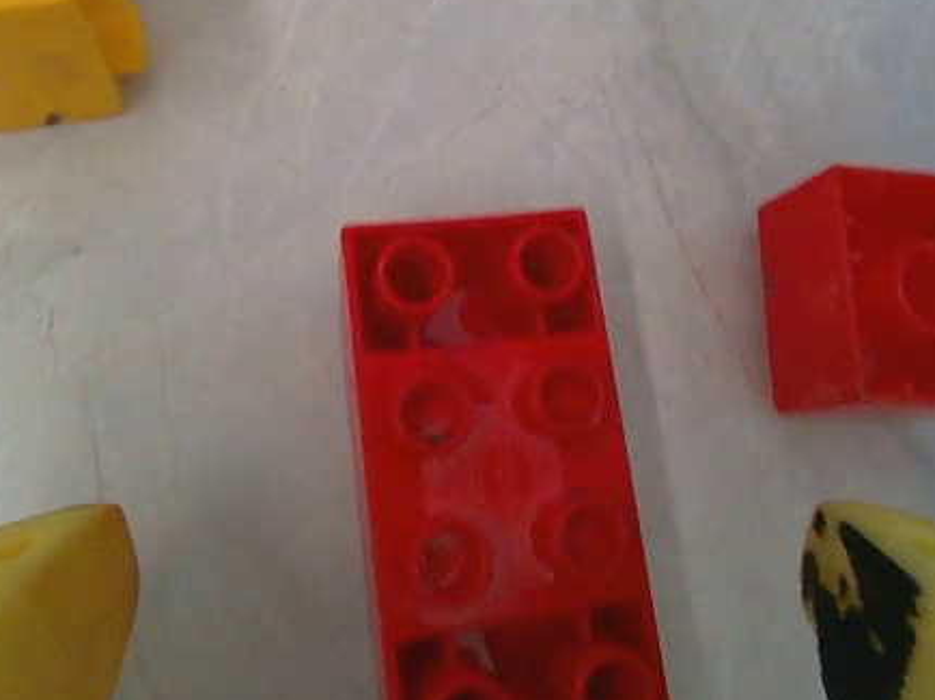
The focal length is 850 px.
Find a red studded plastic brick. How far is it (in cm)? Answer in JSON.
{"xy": [518, 636], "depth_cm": 9.5}
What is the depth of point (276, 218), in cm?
12.0
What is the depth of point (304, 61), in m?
0.128
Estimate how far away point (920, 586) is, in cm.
7.1
